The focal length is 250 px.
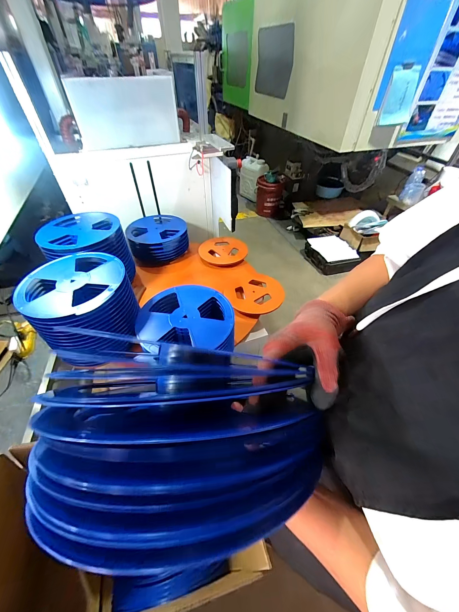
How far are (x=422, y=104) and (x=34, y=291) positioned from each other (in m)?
2.533

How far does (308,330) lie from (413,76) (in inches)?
85.32

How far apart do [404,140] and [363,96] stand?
1.912ft

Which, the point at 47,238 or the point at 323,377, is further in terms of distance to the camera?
the point at 47,238

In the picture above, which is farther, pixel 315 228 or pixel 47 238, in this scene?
pixel 315 228

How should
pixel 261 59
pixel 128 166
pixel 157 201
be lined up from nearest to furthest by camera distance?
1. pixel 128 166
2. pixel 157 201
3. pixel 261 59

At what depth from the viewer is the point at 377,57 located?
4.583ft

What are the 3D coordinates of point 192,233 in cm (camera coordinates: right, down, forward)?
(-27.6, -53.6, 181.7)

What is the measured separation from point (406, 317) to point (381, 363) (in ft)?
0.166

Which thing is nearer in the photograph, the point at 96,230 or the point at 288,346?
the point at 288,346

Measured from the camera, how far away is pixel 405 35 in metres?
1.388

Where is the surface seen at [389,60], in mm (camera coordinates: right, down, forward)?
(930, -1428, 1434)

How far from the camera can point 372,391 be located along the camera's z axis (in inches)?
9.58

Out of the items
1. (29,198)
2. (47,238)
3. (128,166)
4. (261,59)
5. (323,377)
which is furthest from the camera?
(261,59)

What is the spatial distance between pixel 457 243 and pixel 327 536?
307 mm

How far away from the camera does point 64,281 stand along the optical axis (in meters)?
0.801

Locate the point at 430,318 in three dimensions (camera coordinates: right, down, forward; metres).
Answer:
(0.164, 0.011, 0.201)

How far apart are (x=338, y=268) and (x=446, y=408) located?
207.9 cm

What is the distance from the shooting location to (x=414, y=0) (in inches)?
51.35

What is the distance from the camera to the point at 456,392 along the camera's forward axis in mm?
175

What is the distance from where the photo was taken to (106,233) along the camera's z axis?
104.3 centimetres

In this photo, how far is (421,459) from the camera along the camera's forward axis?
0.177 meters

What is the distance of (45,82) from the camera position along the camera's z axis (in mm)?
1198
